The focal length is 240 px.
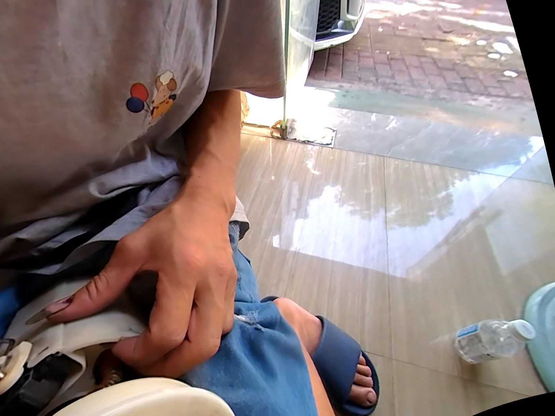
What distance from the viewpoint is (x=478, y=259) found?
1.940 feet

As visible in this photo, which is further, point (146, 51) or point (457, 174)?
point (457, 174)

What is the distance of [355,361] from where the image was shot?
17.94 inches

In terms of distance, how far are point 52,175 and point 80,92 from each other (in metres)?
0.086

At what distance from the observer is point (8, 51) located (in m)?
0.136

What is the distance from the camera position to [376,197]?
0.774m

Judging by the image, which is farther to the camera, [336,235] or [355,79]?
[355,79]

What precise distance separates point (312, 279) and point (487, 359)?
0.357 m

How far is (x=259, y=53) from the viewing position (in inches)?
10.48

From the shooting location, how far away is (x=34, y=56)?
0.144m

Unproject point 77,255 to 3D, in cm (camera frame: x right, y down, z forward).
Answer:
(-17.4, 4.2, 21.0)

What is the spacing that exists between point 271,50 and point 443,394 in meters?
0.640

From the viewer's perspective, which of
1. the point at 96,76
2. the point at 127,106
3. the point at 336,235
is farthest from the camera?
the point at 336,235

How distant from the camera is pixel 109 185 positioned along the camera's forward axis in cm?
23.3

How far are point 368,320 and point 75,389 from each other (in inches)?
20.84

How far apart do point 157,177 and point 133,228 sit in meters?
0.063

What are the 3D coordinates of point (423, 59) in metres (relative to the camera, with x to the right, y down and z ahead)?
(0.960, -0.975, 1.583)

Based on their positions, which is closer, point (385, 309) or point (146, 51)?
point (146, 51)

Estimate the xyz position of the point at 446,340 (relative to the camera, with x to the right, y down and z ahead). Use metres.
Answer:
(0.359, 0.282, 0.514)

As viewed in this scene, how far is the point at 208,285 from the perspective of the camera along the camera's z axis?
167 mm

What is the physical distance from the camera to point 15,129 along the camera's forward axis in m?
0.163

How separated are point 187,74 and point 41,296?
23.1 centimetres

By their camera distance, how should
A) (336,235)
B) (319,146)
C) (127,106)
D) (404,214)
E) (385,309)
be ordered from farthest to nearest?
1. (319,146)
2. (404,214)
3. (336,235)
4. (385,309)
5. (127,106)
